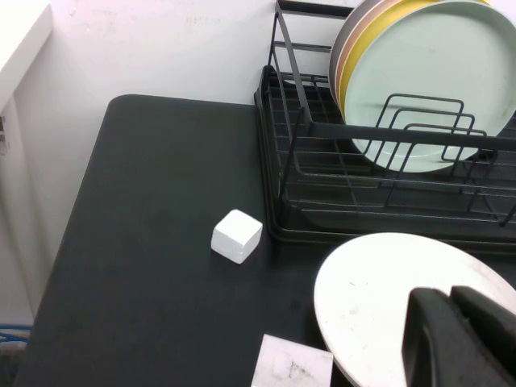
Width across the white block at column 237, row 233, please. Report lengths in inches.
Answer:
approx. 1.7 in
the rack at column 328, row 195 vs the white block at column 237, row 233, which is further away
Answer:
the rack
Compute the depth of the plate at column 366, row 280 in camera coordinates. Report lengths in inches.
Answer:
approx. 17.8 in
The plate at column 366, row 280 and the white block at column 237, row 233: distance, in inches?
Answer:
approx. 5.0 in
